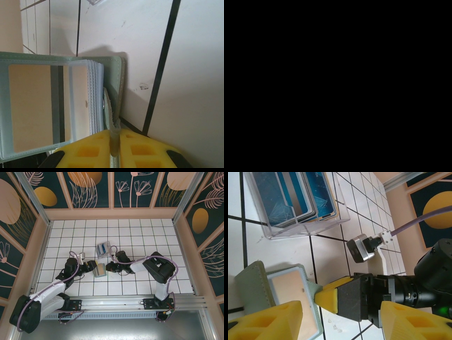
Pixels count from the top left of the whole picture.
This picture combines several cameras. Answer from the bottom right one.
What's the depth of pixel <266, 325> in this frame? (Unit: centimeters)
7.2 cm
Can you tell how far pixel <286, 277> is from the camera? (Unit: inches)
6.7 in
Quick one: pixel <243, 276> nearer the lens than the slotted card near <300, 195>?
yep
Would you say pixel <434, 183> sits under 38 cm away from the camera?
nope
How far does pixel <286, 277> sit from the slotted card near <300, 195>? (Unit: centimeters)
10.3 cm
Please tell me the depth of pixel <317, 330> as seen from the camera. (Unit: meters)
0.190 m
